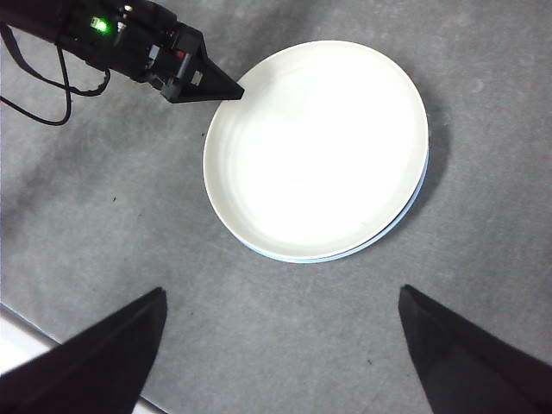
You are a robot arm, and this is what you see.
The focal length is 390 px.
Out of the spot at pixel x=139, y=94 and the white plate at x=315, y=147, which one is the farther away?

the spot at pixel x=139, y=94

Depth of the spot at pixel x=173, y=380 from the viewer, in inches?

13.3 inches

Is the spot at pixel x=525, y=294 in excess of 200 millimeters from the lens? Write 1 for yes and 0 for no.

1

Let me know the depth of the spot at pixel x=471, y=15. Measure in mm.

384 millimeters

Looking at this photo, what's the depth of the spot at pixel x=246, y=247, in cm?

36.6 centimeters

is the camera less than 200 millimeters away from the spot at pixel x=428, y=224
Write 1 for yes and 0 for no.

0

